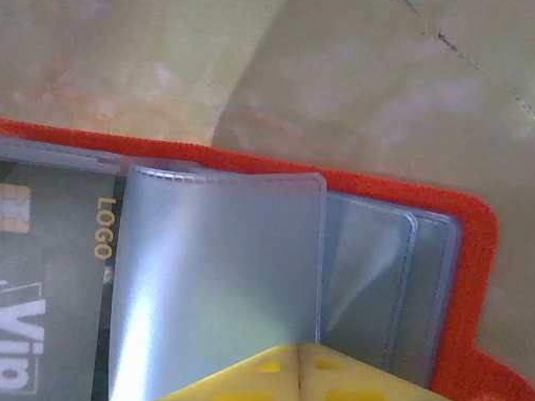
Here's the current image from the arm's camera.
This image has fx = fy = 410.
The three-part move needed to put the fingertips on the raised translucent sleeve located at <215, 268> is 2 cm left, 2 cm up and 1 cm forward.
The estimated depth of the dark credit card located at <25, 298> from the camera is 10 cm.
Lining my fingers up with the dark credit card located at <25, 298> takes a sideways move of 7 cm left.
